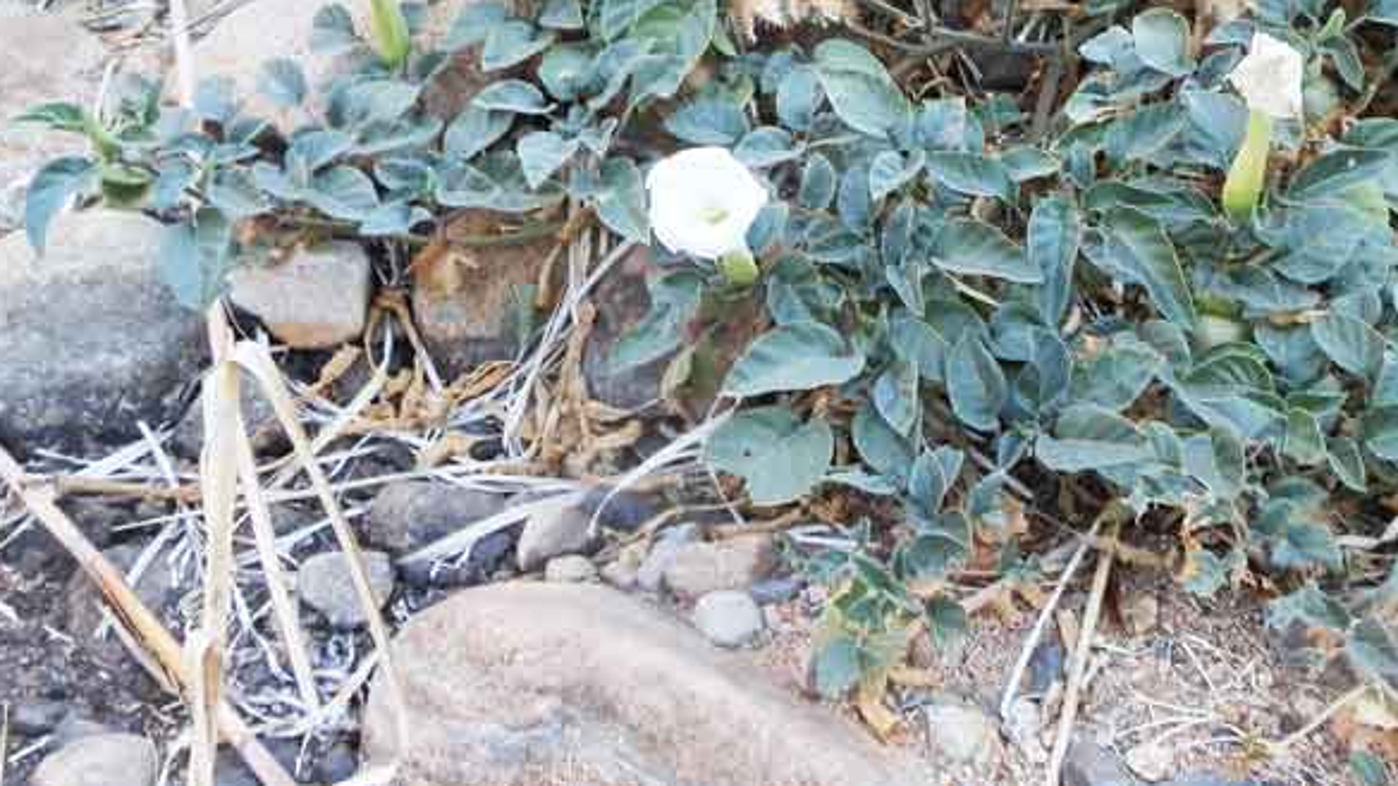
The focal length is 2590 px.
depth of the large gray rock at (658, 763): 126 cm.
